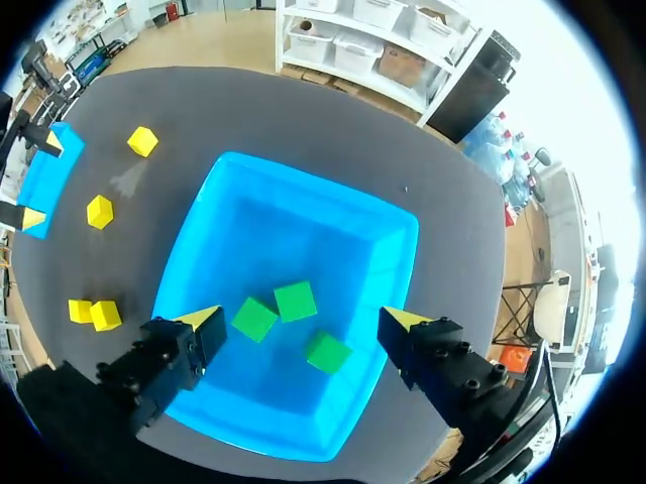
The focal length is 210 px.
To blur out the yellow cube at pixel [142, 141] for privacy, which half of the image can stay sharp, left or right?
Right.

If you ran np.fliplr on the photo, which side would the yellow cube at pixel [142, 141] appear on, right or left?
Right.

